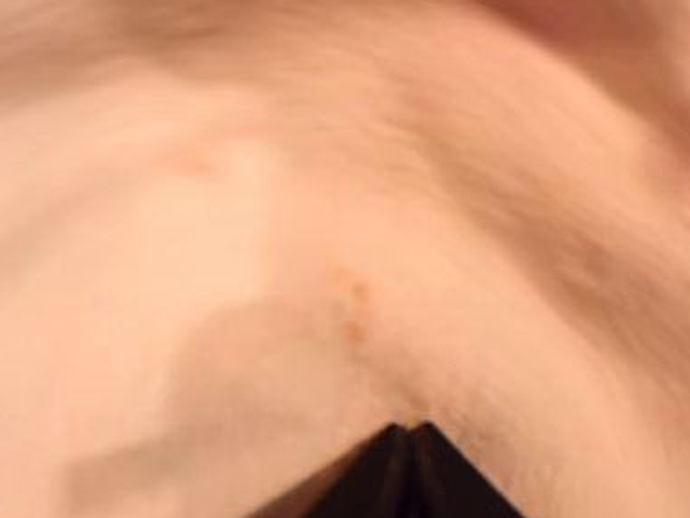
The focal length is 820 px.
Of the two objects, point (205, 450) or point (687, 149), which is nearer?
point (205, 450)

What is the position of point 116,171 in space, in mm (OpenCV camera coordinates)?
(-34, -13, 126)

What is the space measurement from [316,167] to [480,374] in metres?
0.045

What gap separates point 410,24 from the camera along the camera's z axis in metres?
0.145

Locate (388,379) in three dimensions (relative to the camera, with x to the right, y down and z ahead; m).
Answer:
(0.007, 0.020, 0.134)

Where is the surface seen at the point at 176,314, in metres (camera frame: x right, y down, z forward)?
(-0.025, 0.008, 0.125)

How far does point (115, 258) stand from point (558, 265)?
77 mm

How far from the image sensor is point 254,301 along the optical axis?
13.0cm

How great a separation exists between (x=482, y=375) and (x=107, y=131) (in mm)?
72

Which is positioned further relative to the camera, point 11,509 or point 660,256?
point 660,256

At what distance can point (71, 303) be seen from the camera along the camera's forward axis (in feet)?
0.391

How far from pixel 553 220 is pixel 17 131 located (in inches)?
3.52

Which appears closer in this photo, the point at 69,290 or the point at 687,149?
the point at 69,290

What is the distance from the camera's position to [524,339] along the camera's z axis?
0.472 feet

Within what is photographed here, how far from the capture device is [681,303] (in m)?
0.150

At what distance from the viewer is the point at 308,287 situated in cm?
13.3

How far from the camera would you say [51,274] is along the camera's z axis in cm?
11.9

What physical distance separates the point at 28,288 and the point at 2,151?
0.065 feet

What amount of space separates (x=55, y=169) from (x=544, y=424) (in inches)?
3.51

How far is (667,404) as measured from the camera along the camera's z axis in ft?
0.482

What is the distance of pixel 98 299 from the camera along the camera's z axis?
0.396ft
